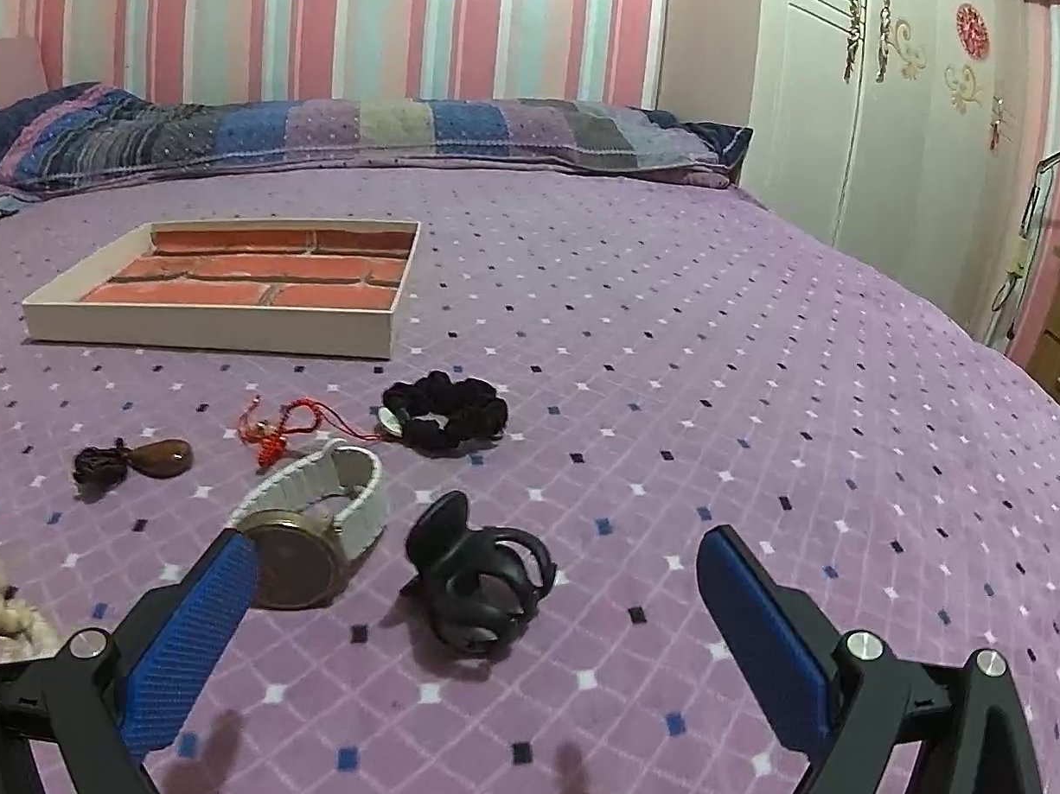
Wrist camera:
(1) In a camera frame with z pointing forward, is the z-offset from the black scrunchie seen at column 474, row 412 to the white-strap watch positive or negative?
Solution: Negative
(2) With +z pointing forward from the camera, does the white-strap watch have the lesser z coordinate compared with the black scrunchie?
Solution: Yes
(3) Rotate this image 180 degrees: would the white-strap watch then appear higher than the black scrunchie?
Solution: Yes
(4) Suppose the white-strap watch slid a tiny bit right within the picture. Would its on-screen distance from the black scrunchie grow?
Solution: No
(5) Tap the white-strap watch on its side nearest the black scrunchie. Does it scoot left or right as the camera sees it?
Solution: Left
